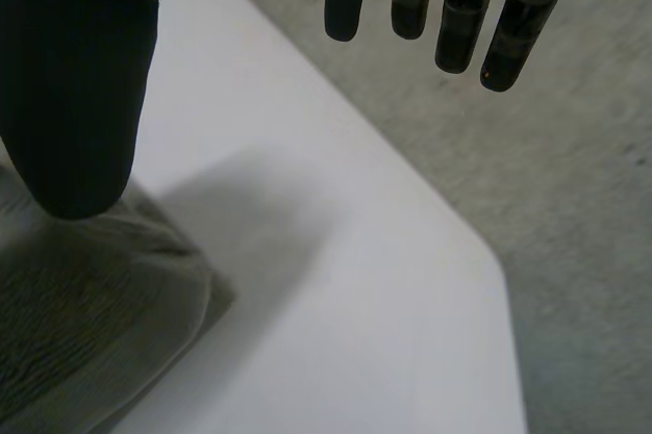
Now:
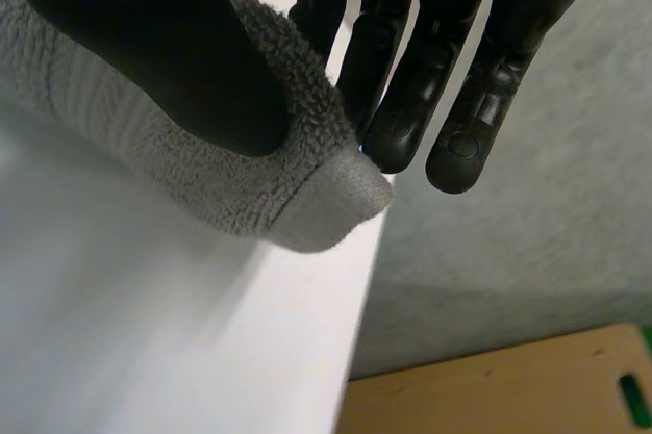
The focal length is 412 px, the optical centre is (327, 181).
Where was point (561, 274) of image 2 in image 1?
out of view
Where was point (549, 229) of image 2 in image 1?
out of view
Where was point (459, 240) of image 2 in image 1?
[588, 395]
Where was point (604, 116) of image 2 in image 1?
out of view
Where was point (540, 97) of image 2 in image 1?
out of view
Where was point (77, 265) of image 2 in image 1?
out of view
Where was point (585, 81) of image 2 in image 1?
out of view
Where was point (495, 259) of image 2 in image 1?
[643, 418]
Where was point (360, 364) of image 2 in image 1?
out of view
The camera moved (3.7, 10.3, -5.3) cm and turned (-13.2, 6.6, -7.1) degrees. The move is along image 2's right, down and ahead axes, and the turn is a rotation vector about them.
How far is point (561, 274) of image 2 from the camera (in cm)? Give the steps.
Same point in image 1: out of view, so can't triangulate
Depth by eye ≈ 76.0 cm
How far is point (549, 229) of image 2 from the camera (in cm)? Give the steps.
Same point in image 1: out of view, so can't triangulate
Depth by eye ≈ 71.5 cm
